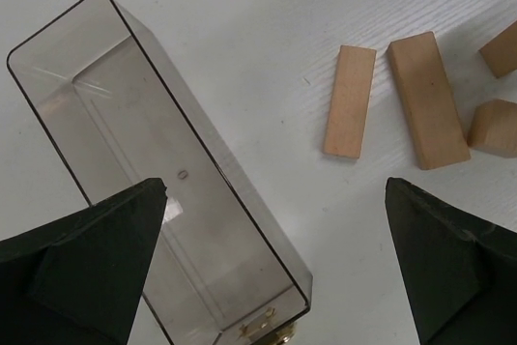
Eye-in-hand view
If you stood in front of the camera facing into its lens, which hand would be on the side of the narrow wood block @ (x=416, y=62): left or right?
Options: left | right
left
Is the small block @ (x=356, y=61) neither left of the centre nor in the exact middle of the photo?
Options: no | yes
yes
